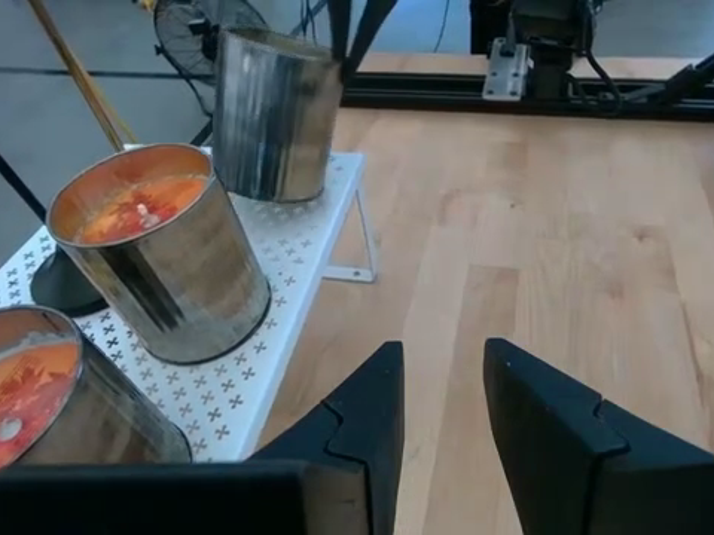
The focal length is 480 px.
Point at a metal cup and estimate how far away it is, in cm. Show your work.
Location: (280, 83)
Endpoints: (267, 199), (284, 36)
Apparent size = √((284 − 267)² + (199 − 36)²) = 164 px
True size ≈ 9.7 cm
Depth = focal length × true size / apparent size = 480 × 9.7 / 164 = 28.4 cm
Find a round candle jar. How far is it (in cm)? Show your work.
Location: (194, 294)
Endpoints: (101, 162), (246, 336)
Apparent size = √((246 − 101)² + (336 − 162)²) = 226 px
True size ≈ 11.2 cm
Depth = focal length × true size / apparent size = 480 × 11.2 / 226 = 23.8 cm
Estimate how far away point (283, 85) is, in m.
0.265
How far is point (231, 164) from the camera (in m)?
0.288
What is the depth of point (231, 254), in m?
0.234
